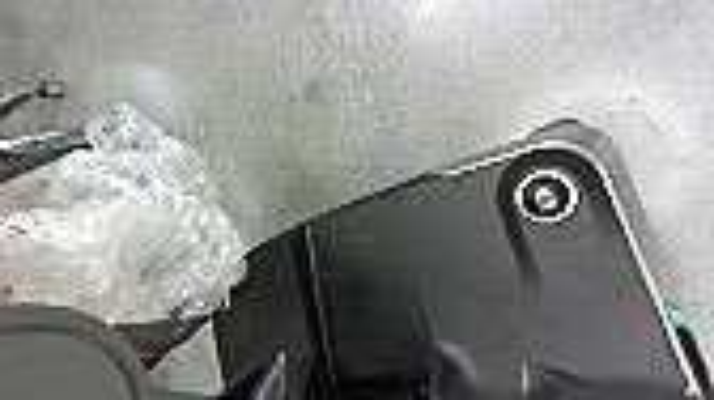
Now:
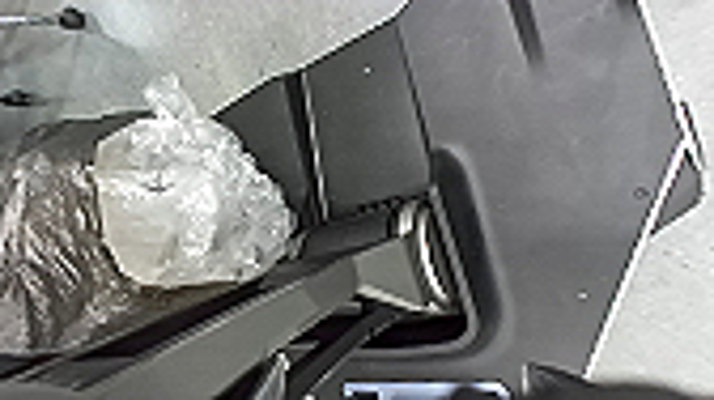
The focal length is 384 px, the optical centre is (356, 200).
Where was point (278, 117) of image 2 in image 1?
[283, 279]
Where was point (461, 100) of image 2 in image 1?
[459, 304]
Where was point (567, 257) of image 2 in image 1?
out of view
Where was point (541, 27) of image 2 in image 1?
[535, 248]
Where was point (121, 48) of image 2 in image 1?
hidden
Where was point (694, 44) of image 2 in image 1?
[701, 206]
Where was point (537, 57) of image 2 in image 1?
[533, 277]
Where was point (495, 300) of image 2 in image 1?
out of view
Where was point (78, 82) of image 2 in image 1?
hidden
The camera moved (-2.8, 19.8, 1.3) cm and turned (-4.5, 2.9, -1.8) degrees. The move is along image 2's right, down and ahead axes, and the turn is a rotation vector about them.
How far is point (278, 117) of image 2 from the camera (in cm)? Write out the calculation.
In image 1: (283, 279)
Lens distortion: small
With the camera's turn undone = (283, 279) rotated by (4.5, -2.9, 1.8) degrees = (262, 246)
Disparity in y = 246 - 117 = 129 px
Pixels from centre = 246 - 200 = 46 px
Depth = (focal length * move down - pixels from centre * move ahead) / disparity = (384 * 19.8 - 46 * 1.3) / 129 = (7603.2 - 59.8) / 129 = 7543.4 / 129 = 58.5 cm
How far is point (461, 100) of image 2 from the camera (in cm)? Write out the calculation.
In image 1: (459, 304)
Lens distortion: small
With the camera's turn undone = (459, 304) rotated by (4.5, -2.9, 1.8) degrees = (434, 274)
Disparity in y = 274 - 100 = 174 px
Pixels from centre = 274 - 200 = 74 px
Depth = (focal length * move down - pixels from centre * move ahead) / disparity = (384 * 19.8 - 74 * 1.3) / 174 = (7603.2 - 96.2) / 174 = 7507 / 174 = 43.1 cm
